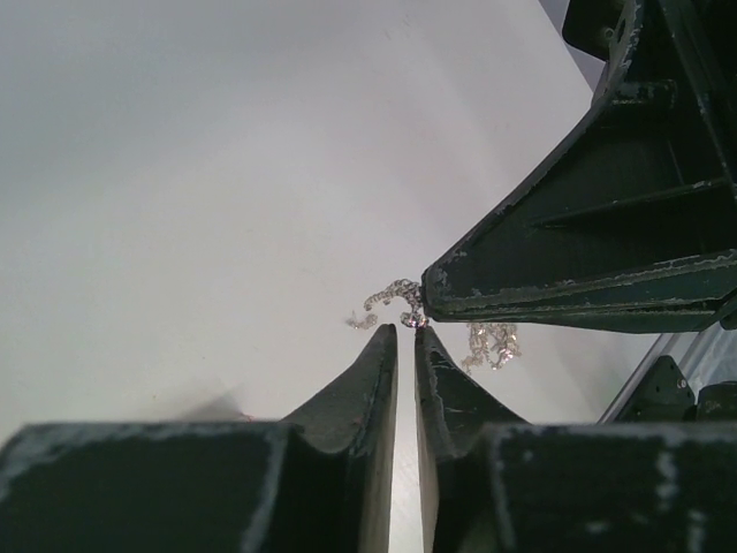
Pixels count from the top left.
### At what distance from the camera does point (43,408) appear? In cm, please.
30.7 cm

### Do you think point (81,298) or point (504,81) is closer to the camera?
Point (81,298)

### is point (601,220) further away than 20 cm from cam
No

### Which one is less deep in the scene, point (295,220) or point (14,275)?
Point (14,275)

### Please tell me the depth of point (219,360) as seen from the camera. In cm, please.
35.3 cm

